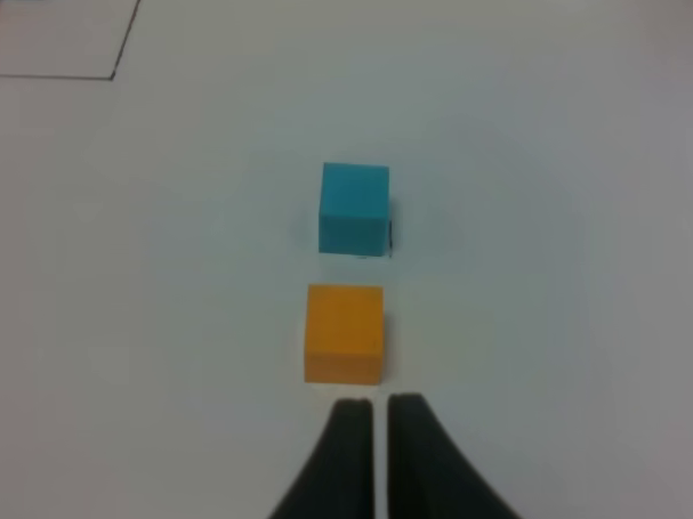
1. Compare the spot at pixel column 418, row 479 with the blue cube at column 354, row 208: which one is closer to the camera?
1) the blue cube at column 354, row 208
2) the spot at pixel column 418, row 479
2
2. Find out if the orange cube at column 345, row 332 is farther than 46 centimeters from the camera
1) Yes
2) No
2
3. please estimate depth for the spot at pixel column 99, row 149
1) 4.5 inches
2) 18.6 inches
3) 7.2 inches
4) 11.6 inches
2
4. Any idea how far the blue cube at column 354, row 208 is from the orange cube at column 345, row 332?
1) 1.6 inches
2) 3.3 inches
2
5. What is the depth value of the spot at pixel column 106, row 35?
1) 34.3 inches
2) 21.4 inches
2
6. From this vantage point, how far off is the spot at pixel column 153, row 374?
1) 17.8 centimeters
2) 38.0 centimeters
2
